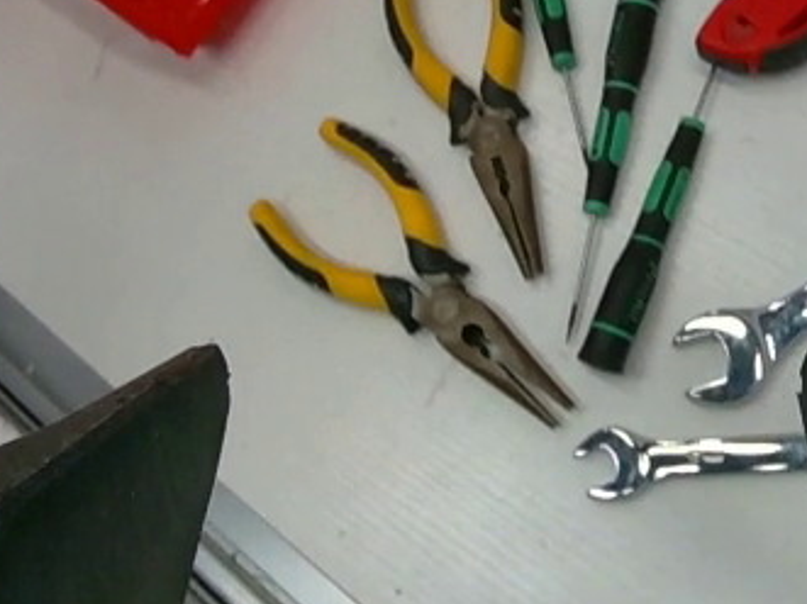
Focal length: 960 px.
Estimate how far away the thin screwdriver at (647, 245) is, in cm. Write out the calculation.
Actual span: about 12.3 cm
Edge pixels: (598, 369), (718, 69)
Span in the image = sqrt((718 - 598)^2 + (369 - 69)^2) = 323 px
Depth = focal length * actual span / span in the image = 960 * 12.3 / 323 = 36.6 cm
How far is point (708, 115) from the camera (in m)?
0.358
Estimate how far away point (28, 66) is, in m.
0.505
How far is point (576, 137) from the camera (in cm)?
37.4
